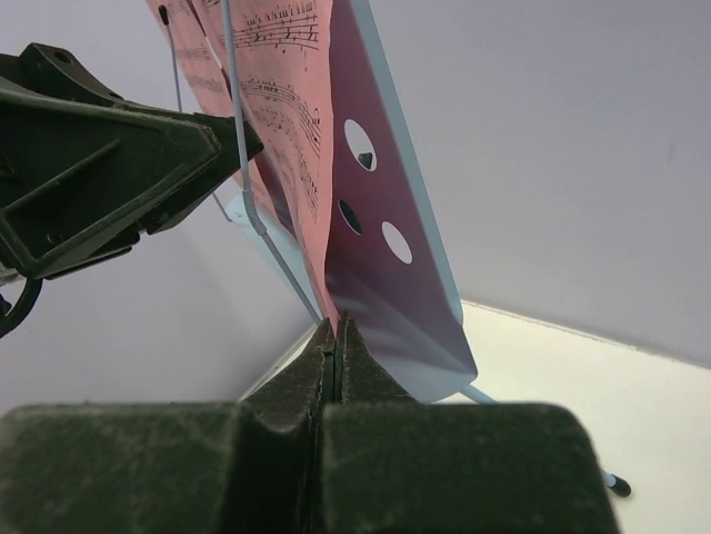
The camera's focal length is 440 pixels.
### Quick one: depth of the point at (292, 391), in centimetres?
Close to 8.5 centimetres.

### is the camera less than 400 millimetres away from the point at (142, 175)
Yes

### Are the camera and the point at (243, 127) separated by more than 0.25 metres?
No

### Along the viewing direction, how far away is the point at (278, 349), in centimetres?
96.8 centimetres from the camera.

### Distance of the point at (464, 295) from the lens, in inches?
The camera is 34.0 inches from the point at (464, 295).

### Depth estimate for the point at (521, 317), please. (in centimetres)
Maybe 78.9 centimetres.

